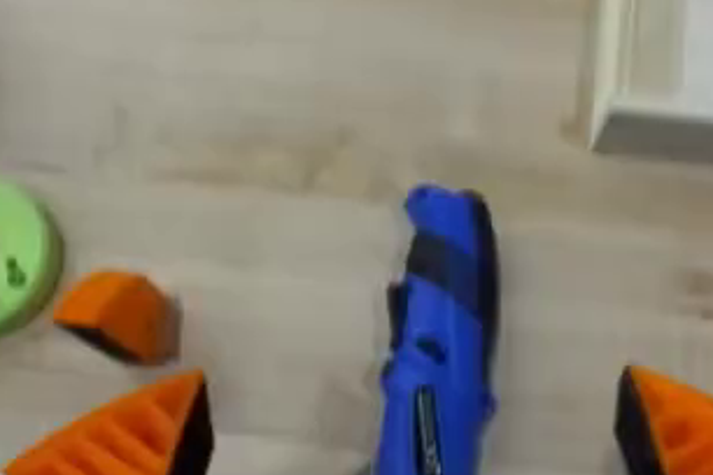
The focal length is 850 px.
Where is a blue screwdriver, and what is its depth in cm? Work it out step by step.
Position in the image: (443, 296)
Edge pixels: (386, 408), (490, 418)
Apparent size = sqrt((490 - 386)^2 + (418 - 408)^2) = 104 px
True size ≈ 5.1 cm
Depth = focal length * true size / apparent size = 850 * 5.1 / 104 = 41.7 cm
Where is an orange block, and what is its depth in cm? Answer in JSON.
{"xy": [117, 310], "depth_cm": 37.9}
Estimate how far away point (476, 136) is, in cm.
47.4
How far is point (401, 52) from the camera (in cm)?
48.7
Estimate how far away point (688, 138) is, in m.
0.447
